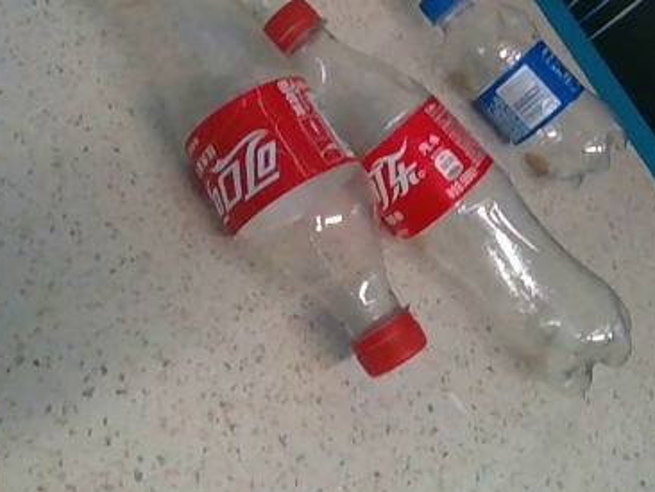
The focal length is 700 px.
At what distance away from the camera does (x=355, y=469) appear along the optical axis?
11.79 inches

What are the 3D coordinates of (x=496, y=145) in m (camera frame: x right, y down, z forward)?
(0.112, -0.067, 0.459)

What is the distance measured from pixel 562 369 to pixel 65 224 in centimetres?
24.8

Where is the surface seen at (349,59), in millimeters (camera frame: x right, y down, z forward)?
(11, -92, 341)

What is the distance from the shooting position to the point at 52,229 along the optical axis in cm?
27.1

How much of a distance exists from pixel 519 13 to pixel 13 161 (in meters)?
0.317

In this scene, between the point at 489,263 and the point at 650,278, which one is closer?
the point at 489,263

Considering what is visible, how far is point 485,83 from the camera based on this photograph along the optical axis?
0.438 m

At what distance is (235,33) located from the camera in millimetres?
307

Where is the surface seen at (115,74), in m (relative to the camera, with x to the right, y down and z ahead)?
(-0.099, -0.080, 0.318)

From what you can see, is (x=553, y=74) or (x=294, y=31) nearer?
(x=294, y=31)

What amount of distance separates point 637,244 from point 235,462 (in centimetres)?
35.9

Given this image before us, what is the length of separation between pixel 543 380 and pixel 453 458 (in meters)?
0.076

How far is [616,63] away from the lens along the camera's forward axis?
626mm

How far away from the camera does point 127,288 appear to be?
27.8 centimetres

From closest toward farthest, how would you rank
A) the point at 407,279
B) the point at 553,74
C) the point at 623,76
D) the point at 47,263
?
the point at 47,263 < the point at 407,279 < the point at 553,74 < the point at 623,76

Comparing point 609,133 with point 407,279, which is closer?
point 407,279

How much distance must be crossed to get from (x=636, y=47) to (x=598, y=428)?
0.375 m

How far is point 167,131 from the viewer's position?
32.0 centimetres

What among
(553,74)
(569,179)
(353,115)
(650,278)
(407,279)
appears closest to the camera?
(353,115)

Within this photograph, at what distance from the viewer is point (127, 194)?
296mm

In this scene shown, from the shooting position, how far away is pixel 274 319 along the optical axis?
0.310 m

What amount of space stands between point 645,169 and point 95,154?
44.7 centimetres
